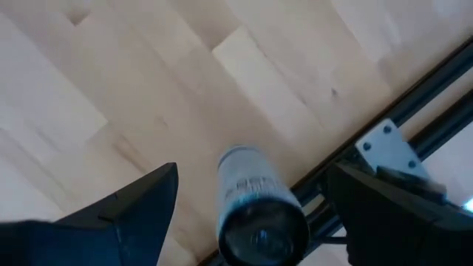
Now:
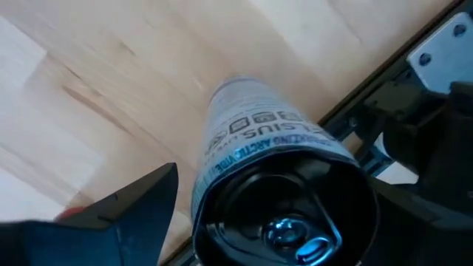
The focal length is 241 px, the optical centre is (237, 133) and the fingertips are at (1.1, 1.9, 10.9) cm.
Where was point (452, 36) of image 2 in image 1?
[383, 133]
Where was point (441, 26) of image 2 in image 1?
[376, 125]
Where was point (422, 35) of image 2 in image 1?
[365, 129]
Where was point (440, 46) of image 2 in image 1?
[377, 138]
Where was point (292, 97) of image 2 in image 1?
[276, 164]
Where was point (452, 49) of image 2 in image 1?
[384, 142]
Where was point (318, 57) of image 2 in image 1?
[294, 136]
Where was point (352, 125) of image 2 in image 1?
[319, 189]
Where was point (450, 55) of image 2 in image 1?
[383, 146]
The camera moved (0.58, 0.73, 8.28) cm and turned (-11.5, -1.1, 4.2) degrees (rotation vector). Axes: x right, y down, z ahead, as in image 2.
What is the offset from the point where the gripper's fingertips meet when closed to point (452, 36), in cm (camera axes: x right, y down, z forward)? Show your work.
Same point in image 1: (383, 133)
Lens distortion: small
With the camera's turn undone = (383, 133) rotated by (11.5, 1.1, -4.2) degrees = (391, 72)
Shift in x = 391 − 452 = -61 px
Pixels from centre = 391 − 237 = 154 px
Depth = (focal length × move right − pixels from centre × move ahead) / shift = (241 × 0.58 − 154 × 8.28) / (-61) = (139.78 − 1275.12) / (-61) = -1135.34 / (-61) = 18.6 cm
Right of the camera ≈ 16.8 cm
Down from the camera ≈ -7.6 cm
From the fingertips = (right, down, depth) − fingertips = (16.8, -7.6, 18.6) − (1.1, 1.9, 10.9) = (15.7, -9.5, 7.7) cm
Between the fingers? no
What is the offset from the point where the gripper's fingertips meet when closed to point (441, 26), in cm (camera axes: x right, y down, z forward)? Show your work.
Same point in image 1: (376, 125)
Lens distortion: small
With the camera's turn undone = (376, 125) rotated by (11.5, 1.1, -4.2) degrees = (384, 64)
Shift in x = 384 − 441 = -57 px
Pixels from centre = 384 − 237 = 147 px
Depth = (focal length × move right − pixels from centre × move ahead) / shift = (241 × 0.58 − 147 × 8.28) / (-57) = (139.78 − 1217.16) / (-57) = -1077.38 / (-57) = 18.9 cm
Right of the camera ≈ 16.2 cm
Down from the camera ≈ -8.5 cm
From the fingertips = (right, down, depth) − fingertips = (16.2, -8.5, 18.9) − (1.1, 1.9, 10.9) = (15.1, -10.4, 8.0) cm
Between the fingers? no
